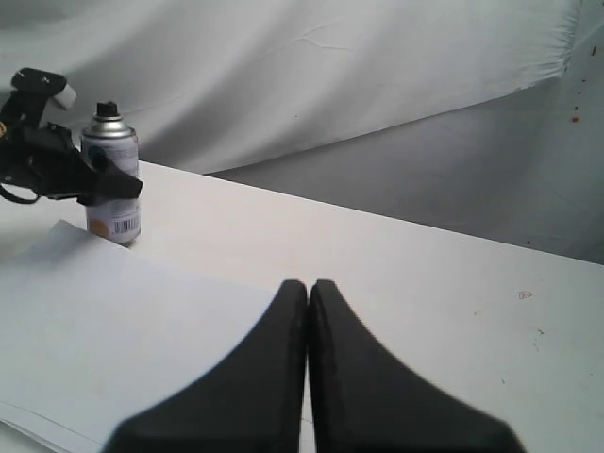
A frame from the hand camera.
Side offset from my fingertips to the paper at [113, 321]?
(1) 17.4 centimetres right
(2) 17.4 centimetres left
2
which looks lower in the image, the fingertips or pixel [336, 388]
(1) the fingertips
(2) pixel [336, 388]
2
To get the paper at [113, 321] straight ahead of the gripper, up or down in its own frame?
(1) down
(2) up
1
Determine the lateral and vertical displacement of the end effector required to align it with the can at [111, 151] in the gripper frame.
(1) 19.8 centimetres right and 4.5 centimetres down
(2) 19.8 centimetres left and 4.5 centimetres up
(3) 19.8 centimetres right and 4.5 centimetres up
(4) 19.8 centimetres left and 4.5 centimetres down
4
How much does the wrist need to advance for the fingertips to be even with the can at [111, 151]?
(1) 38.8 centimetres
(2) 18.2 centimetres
1
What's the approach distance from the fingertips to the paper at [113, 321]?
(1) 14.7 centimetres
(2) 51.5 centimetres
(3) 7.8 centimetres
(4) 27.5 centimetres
4
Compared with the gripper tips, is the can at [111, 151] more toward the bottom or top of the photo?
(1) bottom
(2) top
2
